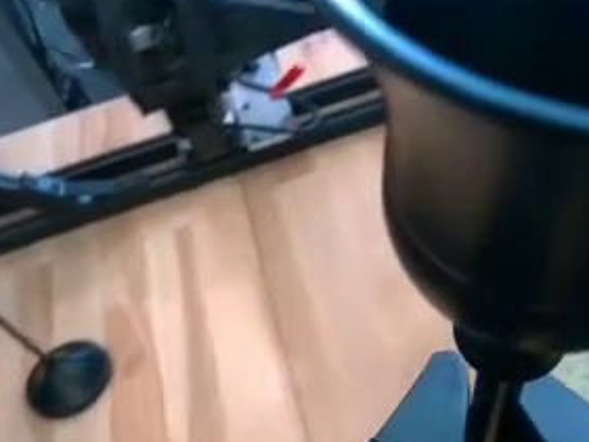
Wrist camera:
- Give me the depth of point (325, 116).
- 69.8 centimeters.
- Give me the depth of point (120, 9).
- 40.2 centimeters.
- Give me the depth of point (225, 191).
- 68.8 centimeters.
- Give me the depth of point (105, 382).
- 57.4 centimeters.
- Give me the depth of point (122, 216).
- 70.3 centimeters.
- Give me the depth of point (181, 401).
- 54.3 centimeters.
